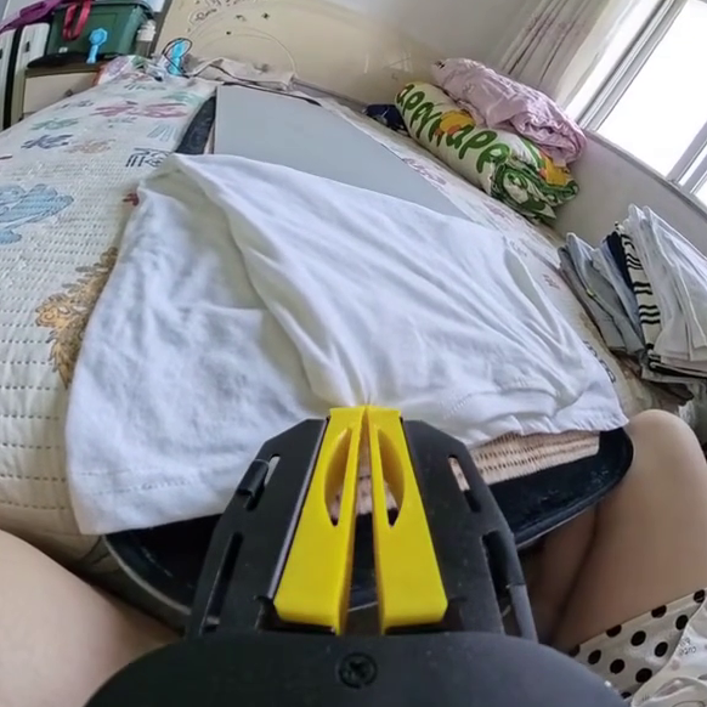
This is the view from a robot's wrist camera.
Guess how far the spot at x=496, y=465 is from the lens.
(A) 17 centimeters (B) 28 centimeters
B
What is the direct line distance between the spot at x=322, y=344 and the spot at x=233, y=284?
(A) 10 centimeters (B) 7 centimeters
A
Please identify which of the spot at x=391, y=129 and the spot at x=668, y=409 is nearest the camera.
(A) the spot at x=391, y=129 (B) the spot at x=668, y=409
B
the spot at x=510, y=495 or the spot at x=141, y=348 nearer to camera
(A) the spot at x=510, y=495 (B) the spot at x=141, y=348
B
